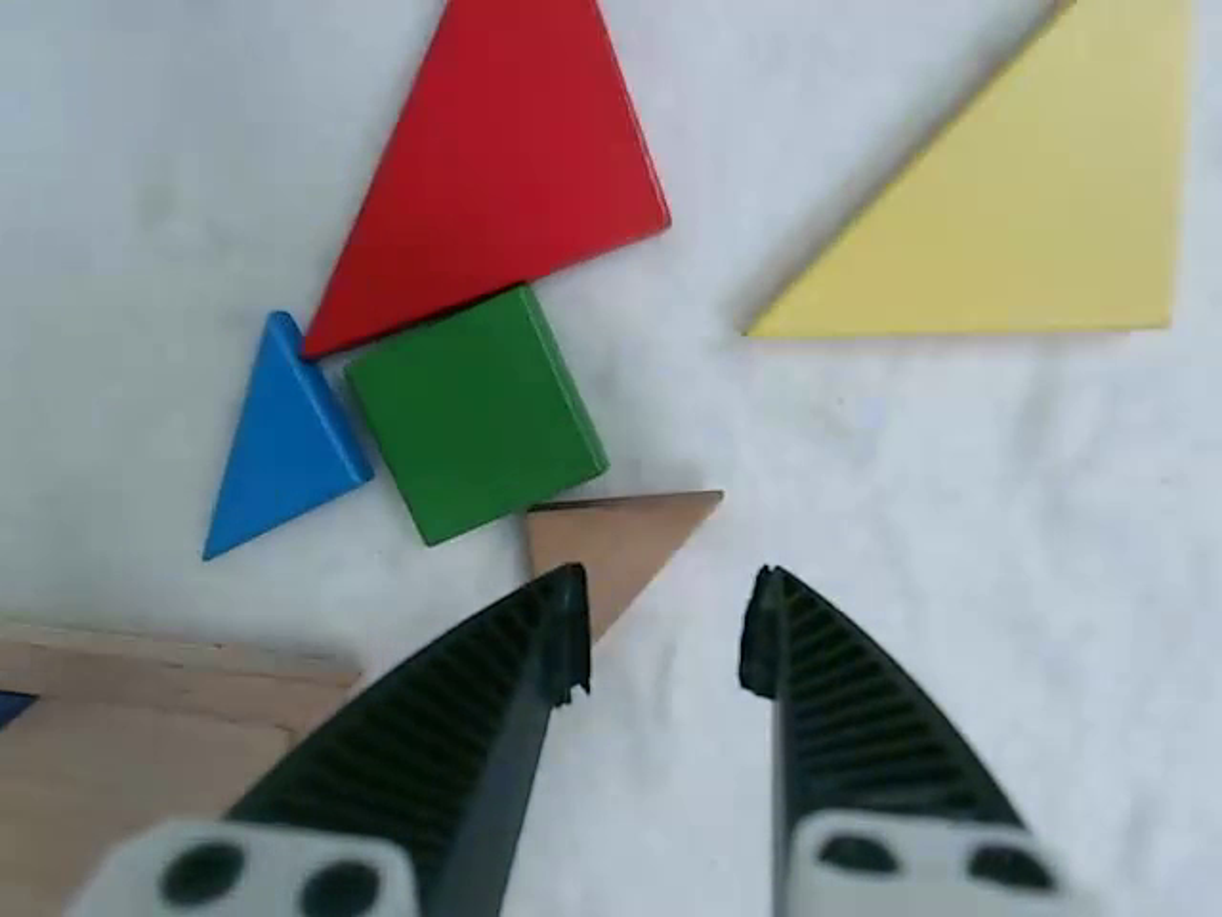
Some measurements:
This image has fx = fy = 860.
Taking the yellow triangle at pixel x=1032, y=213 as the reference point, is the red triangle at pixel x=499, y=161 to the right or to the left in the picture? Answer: left
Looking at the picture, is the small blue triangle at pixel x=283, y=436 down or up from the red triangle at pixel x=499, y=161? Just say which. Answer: down
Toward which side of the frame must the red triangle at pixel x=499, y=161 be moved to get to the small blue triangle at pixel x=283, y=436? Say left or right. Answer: left
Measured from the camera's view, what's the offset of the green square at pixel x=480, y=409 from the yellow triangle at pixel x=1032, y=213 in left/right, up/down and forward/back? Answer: 90 mm to the left, then 31 mm down, then 13 mm forward
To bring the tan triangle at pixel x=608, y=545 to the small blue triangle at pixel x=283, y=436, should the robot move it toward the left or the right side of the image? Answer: left
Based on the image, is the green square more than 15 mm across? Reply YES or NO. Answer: YES
